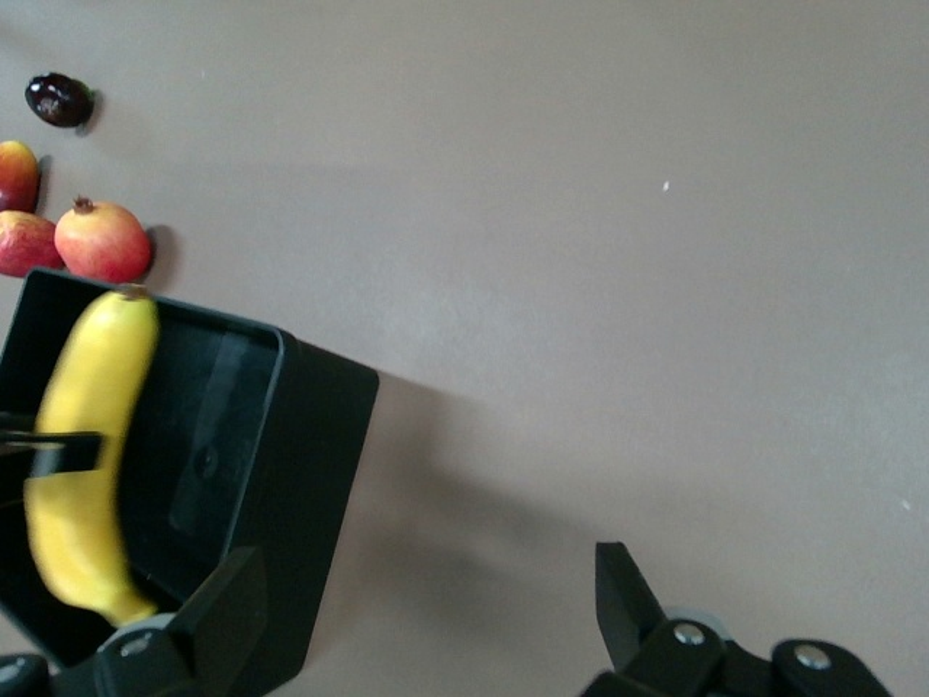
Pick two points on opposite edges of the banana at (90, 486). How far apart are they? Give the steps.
Real size ~ 20.0 cm
Edges: (90, 610), (92, 302)
Size in pixels = sqrt((92 - 90)**2 + (610 - 302)**2) = 308 px
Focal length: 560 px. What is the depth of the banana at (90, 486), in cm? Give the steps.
Distance from the camera = focal length * real size / size in pixels = 560 * 20.0 / 308 = 36.4 cm
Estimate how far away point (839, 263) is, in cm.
27.7
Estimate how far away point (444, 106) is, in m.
0.417
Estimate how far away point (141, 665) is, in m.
0.098
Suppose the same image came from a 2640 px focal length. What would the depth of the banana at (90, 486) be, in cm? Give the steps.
Distance from the camera = focal length * real size / size in pixels = 2640 * 20.0 / 308 = 171.4 cm
